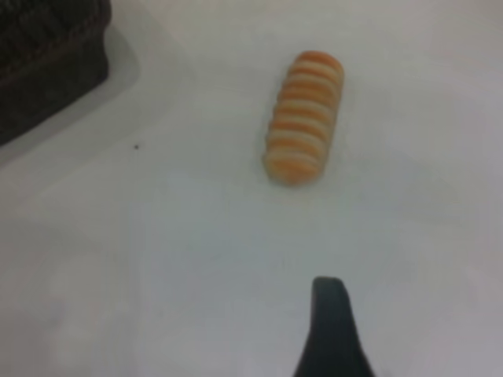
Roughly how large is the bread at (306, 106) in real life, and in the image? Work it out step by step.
Actual span ≈ 14.2 cm
Edge pixels: (287, 184), (320, 52)
Span in the image = √((320 − 287)² + (184 − 52)²) = 136 px
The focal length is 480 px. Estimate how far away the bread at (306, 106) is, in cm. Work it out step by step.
Depth = focal length × actual span ÷ span in the image = 480 × 14.2 ÷ 136 = 50.1 cm
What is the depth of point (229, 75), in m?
0.54
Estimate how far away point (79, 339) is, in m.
0.43
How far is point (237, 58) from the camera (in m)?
0.54
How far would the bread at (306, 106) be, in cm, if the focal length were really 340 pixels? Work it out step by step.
Depth = focal length × actual span ÷ span in the image = 340 × 14.2 ÷ 136 = 35.5 cm
